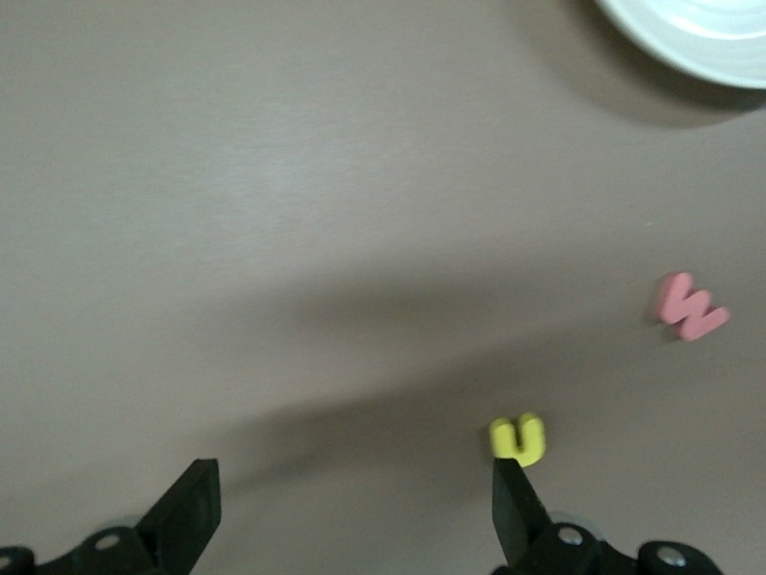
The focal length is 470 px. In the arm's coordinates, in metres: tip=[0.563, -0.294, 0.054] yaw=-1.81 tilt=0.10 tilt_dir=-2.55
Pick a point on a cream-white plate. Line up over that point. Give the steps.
Cream-white plate: pixel (709, 38)
Where the gripper would land: (356, 401)
Error right in the image ~ 0.162 m
Error up in the image ~ 0.164 m
Image right, in the arm's axes = (cos(yaw), sin(yaw)) = (cos(-1.81), sin(-1.81)) = (-0.237, -0.972)
Image up, in the arm's axes = (-sin(yaw), cos(yaw)) = (0.972, -0.237)
Move = error right * image right + error up * image up = 0.162 * (-0.237, -0.972) + 0.164 * (0.972, -0.237) = (0.121, -0.196) m
Target = tip + move = (0.563, -0.294) + (0.121, -0.196) = (0.684, -0.490) m
Length of the move = sqrt(0.121**2 + (-0.196)**2) = 0.230 m
Lined up already (within 0.02 m)? 0.230 >= 0.02, so no
